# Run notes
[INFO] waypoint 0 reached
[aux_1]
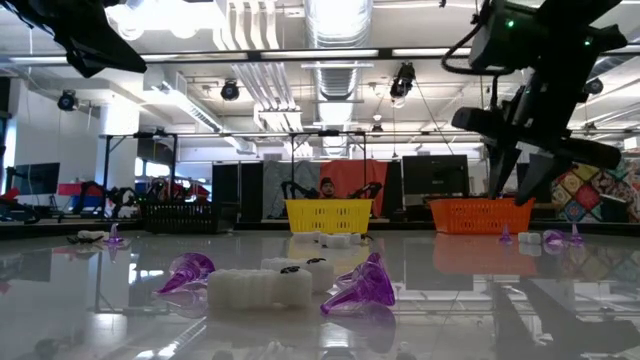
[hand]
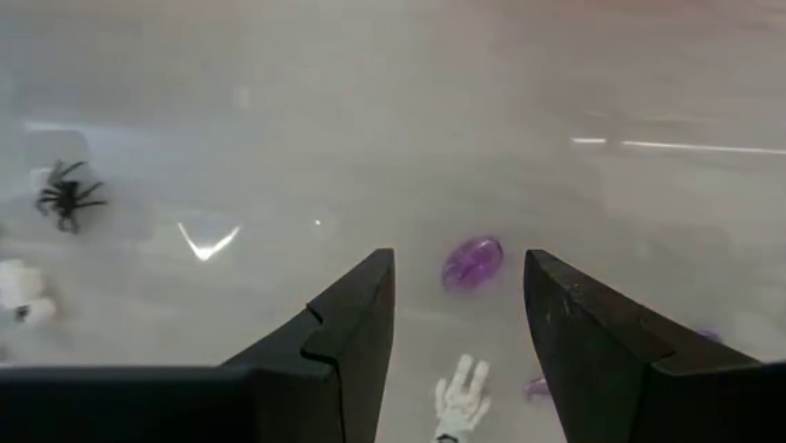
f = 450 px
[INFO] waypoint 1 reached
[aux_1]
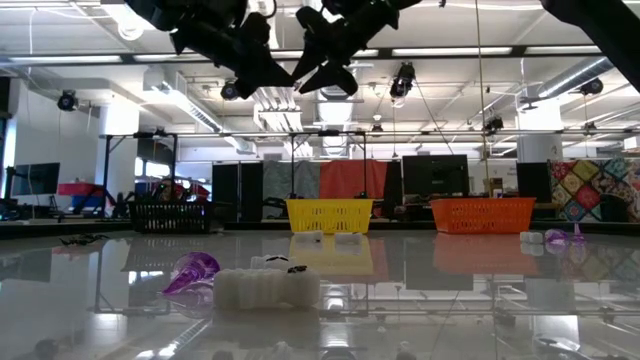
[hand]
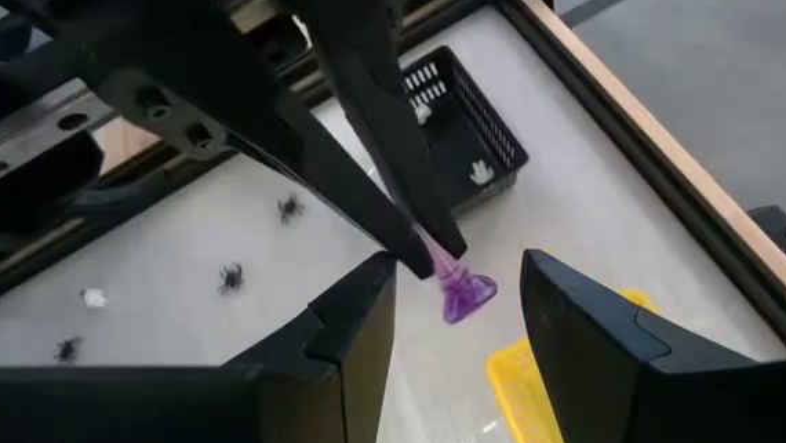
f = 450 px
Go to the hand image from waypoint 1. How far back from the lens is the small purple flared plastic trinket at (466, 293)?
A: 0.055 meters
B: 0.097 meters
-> B
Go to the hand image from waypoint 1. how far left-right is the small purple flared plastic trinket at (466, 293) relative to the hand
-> 0.002 meters left
